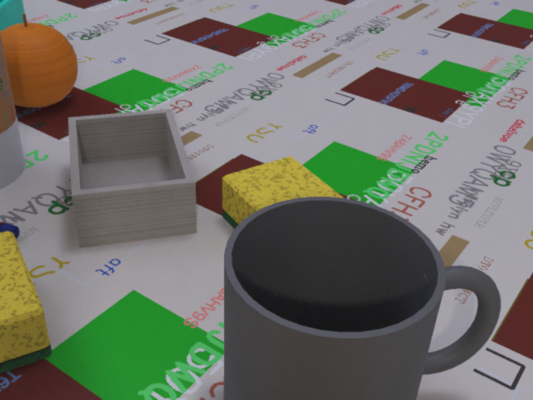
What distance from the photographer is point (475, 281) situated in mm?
280

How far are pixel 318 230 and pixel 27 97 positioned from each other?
1.080 feet

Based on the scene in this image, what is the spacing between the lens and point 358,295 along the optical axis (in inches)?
12.83

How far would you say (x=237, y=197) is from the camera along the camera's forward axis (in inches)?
16.23

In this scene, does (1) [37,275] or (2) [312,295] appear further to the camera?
(1) [37,275]

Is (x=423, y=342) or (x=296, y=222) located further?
(x=296, y=222)

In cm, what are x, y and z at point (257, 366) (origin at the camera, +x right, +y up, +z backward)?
(-0.3, -6.4, -25.4)

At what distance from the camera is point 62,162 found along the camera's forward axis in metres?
0.49

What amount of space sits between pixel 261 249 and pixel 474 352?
0.11 meters

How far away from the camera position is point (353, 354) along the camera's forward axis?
0.768 feet

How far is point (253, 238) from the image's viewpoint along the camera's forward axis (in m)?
0.29

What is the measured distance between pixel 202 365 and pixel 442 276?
0.14 meters

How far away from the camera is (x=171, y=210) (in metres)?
0.41

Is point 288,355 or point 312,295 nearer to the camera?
point 288,355

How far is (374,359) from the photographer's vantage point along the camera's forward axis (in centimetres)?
23.8

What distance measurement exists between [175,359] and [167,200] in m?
0.11

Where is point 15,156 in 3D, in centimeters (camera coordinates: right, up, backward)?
(-17.8, 3.1, -46.4)

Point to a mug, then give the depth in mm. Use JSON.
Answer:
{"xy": [341, 291], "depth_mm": 329}
